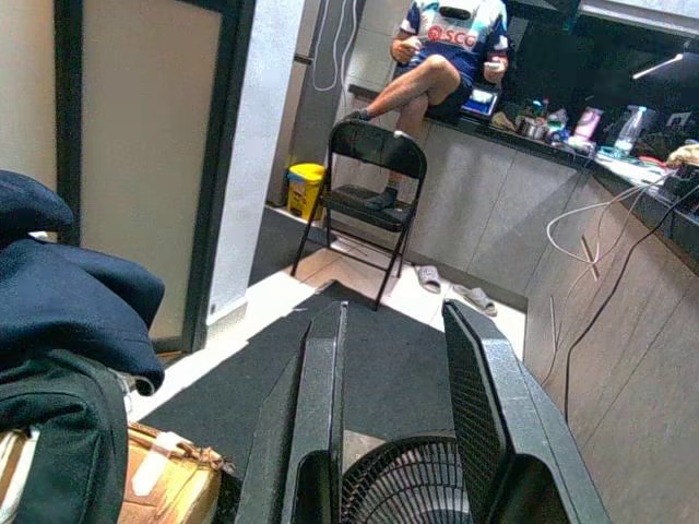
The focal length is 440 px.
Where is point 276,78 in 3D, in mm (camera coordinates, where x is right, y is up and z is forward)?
(-191, 466, 1162)

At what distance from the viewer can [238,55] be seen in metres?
0.966

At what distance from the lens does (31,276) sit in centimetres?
24.3

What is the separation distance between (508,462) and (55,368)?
237mm

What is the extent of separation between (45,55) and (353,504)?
0.922 metres

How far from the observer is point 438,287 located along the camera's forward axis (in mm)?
2004

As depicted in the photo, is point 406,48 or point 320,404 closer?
point 320,404

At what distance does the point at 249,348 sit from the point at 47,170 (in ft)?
2.320

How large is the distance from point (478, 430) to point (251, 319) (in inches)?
57.03

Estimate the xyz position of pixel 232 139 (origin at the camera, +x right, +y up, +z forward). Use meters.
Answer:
(-0.288, 0.286, 1.086)

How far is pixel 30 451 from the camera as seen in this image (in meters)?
0.195

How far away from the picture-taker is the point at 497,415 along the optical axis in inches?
2.85

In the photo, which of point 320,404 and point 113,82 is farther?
point 113,82

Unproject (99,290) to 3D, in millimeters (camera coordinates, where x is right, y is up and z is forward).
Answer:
(-153, -21, 271)

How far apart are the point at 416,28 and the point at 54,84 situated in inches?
56.12

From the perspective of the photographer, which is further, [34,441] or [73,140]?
[73,140]

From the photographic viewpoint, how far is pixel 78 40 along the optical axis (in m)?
0.833

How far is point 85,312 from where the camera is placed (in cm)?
24.9

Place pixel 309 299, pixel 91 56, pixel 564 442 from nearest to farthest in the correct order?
pixel 564 442 → pixel 91 56 → pixel 309 299

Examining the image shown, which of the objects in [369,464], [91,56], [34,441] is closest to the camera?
[34,441]

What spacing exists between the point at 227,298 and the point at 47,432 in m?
1.215

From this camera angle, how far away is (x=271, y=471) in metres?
0.067

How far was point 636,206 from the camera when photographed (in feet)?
3.213
